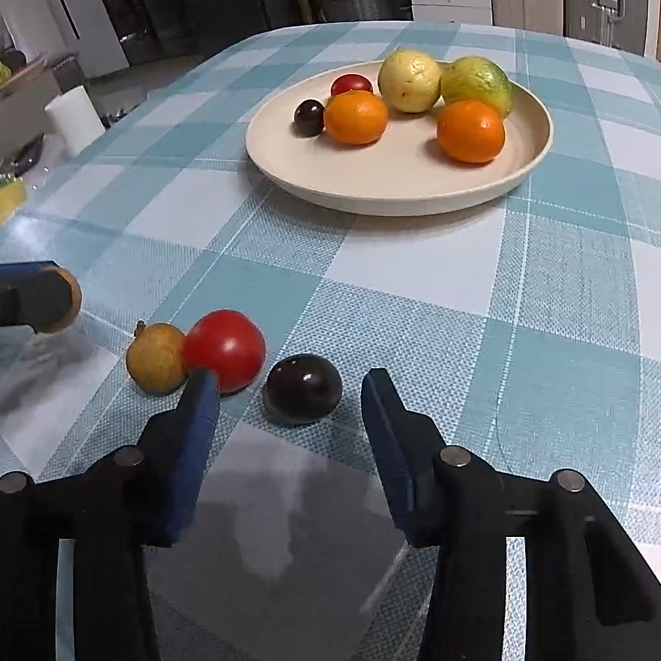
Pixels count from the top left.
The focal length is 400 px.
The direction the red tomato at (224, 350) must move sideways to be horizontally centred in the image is right.
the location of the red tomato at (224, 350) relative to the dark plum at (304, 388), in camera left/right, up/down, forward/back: 3 centimetres to the left, 1 centimetre up and 1 centimetre forward
